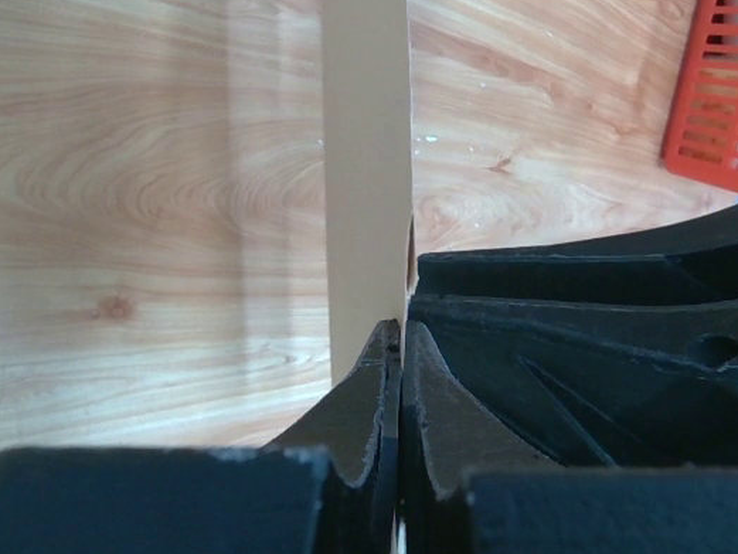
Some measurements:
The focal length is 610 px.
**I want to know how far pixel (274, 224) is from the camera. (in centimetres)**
31.0 centimetres or so.

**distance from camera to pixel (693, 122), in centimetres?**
Maybe 54.0 centimetres.

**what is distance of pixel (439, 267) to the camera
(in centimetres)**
I'd estimate 16.7 centimetres.

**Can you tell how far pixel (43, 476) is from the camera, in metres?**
0.034 metres, roughly.

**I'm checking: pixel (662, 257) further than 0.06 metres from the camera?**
yes

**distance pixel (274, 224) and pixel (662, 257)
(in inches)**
About 8.1 inches.

